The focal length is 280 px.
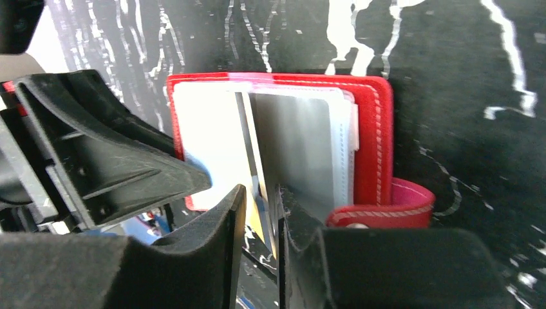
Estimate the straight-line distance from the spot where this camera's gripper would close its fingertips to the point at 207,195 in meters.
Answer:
0.064

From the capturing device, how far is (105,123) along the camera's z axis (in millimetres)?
198

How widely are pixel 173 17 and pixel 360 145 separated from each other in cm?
16.0

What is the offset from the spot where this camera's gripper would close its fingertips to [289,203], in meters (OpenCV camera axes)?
(0.014, 0.000, -0.039)

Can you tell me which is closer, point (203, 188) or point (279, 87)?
point (279, 87)

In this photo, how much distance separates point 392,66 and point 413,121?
0.021 metres

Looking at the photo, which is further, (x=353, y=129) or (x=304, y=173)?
(x=304, y=173)

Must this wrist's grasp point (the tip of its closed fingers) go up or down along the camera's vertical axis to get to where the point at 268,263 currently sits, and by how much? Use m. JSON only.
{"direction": "down", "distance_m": 0.065}

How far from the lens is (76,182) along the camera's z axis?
6.75 inches

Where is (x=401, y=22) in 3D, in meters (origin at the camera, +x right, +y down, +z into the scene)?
(0.043, -0.045, 0.092)

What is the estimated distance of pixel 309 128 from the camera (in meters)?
0.123

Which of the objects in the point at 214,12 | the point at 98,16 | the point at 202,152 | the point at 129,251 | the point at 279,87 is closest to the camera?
the point at 129,251

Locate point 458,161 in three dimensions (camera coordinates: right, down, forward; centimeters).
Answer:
(6.3, 0.1, 9.4)

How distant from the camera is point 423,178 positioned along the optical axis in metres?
0.105

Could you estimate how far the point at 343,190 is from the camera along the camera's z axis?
0.398ft

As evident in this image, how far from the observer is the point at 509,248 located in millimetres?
93

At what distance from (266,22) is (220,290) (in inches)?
4.60

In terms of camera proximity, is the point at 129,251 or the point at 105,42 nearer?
the point at 129,251

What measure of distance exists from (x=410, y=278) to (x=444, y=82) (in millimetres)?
81

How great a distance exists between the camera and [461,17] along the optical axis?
8.1 centimetres

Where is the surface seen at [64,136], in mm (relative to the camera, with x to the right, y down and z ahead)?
(-126, -12, 167)

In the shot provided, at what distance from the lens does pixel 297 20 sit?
0.397 feet

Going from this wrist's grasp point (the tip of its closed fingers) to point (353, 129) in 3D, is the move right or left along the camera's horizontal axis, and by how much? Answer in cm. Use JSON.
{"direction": "right", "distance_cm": 3.9}

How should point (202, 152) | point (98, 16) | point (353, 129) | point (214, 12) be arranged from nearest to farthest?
1. point (353, 129)
2. point (214, 12)
3. point (202, 152)
4. point (98, 16)

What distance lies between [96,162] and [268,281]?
0.158m

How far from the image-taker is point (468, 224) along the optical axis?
0.326ft
